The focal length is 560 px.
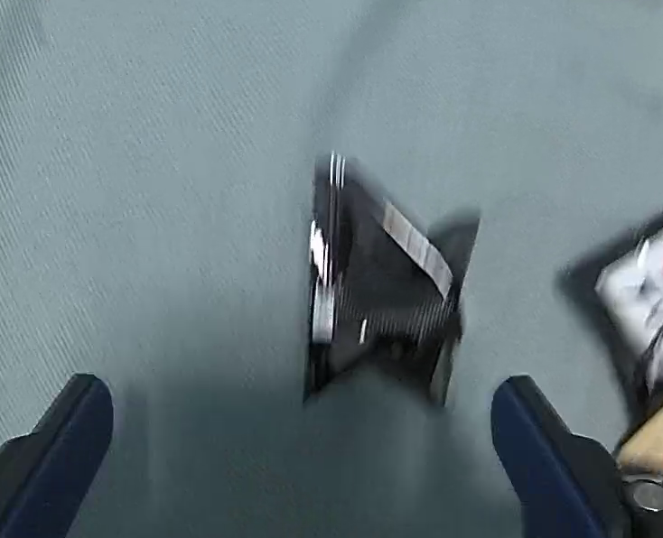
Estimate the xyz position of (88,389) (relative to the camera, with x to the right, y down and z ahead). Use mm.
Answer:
(-50, 26, 107)

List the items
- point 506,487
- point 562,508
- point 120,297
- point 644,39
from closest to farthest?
point 562,508
point 120,297
point 506,487
point 644,39

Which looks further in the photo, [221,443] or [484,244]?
[484,244]

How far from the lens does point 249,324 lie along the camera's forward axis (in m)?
0.151

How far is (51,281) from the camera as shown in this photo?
0.138 metres

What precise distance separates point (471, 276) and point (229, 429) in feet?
0.278

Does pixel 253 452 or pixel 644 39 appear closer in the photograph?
pixel 253 452

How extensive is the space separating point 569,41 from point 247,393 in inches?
6.91

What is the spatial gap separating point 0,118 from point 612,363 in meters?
0.216

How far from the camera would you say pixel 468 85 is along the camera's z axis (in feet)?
0.583

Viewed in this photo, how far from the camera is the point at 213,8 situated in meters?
0.159

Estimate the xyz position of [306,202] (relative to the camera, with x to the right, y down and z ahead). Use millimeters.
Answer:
(-7, -19, 159)

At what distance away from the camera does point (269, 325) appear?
0.498 ft

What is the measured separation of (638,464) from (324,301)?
127 millimetres

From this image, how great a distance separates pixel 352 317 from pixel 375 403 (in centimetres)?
2.7

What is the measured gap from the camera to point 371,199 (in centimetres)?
15.6

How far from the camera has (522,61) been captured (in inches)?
7.29

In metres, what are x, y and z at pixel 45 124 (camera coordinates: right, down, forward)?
(-0.083, -0.041, 0.142)

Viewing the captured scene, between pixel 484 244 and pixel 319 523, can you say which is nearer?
pixel 319 523

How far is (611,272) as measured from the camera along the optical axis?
165mm

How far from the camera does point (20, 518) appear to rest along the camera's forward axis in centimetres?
6.9

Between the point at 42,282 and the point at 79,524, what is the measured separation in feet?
0.224

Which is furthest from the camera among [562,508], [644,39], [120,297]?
[644,39]
